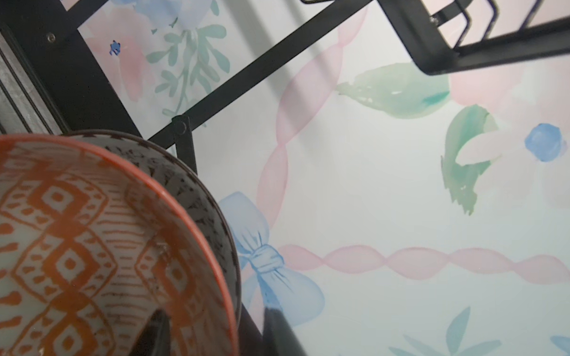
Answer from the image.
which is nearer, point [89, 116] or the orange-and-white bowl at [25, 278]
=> orange-and-white bowl at [25, 278]
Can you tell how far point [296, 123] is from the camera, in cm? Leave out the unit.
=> 29.6
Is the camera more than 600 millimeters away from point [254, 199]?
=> No
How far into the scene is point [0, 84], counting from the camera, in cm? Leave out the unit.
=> 17.2
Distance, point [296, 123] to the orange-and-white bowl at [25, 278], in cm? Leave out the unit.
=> 23.1
